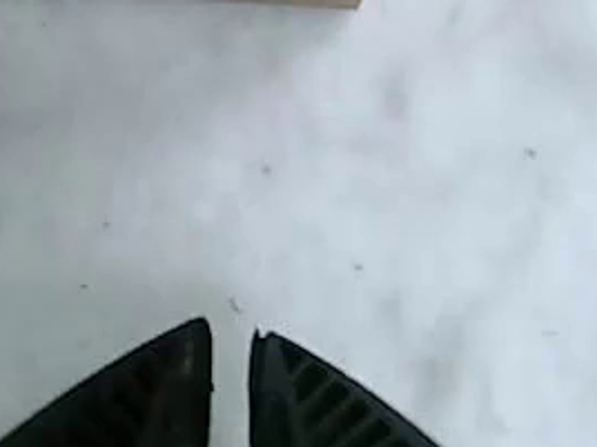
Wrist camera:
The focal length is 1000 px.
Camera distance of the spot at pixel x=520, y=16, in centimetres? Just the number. 15.1
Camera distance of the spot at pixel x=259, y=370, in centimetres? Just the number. 12.8
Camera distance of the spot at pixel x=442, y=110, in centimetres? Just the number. 14.9
